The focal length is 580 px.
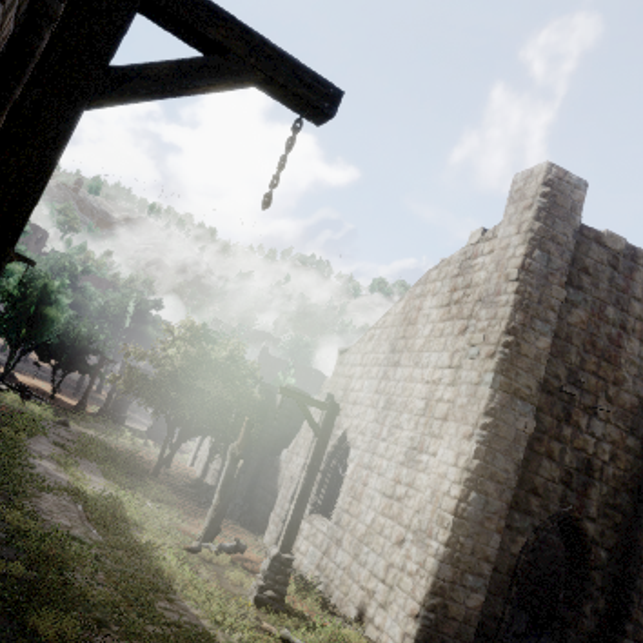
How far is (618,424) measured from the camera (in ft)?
52.0

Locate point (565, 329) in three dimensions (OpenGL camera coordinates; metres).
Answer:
(6.04, -0.13, -15.54)

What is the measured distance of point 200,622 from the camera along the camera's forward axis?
35.6 ft

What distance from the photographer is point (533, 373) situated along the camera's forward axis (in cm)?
1463

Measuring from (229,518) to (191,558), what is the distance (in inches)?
359

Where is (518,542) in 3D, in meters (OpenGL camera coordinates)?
(4.43, -5.02, -14.60)

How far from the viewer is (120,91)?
2.73 metres

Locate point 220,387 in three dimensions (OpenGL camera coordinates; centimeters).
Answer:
(-467, -295, -2636)

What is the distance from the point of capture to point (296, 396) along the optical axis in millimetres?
14352

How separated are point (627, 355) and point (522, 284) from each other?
3.71 metres

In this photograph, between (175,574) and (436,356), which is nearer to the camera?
(175,574)

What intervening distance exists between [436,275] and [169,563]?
11.6m

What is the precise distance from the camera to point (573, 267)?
15772mm

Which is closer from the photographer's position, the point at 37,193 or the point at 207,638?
the point at 37,193

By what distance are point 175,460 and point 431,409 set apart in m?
27.4

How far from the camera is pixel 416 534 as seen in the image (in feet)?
47.6

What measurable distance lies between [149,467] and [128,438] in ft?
29.4

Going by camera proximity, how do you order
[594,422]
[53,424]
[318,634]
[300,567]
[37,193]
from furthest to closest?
[53,424] → [300,567] → [594,422] → [318,634] → [37,193]

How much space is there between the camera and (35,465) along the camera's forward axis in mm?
17922

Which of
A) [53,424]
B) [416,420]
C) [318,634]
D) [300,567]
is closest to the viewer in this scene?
[318,634]

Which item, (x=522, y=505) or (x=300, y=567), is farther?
(x=300, y=567)

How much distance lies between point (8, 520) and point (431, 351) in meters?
11.8

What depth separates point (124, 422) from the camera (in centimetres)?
4979
